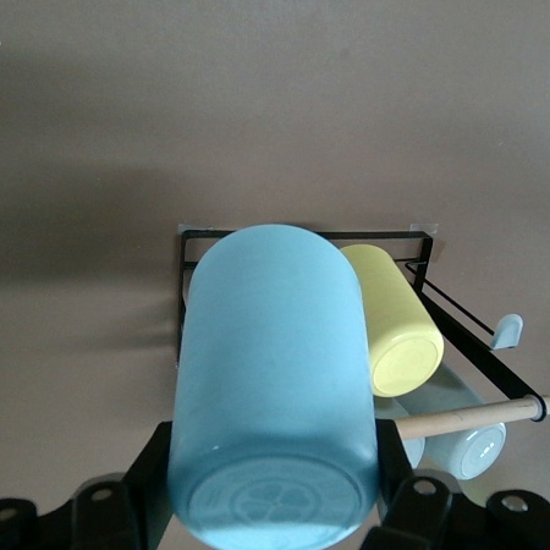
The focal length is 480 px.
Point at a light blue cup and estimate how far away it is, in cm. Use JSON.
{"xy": [273, 463], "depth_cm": 11.2}
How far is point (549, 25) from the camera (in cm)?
41.1
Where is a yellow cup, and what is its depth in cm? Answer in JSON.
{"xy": [406, 341], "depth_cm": 26.5}
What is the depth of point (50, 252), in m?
0.344
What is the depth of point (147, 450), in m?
0.136
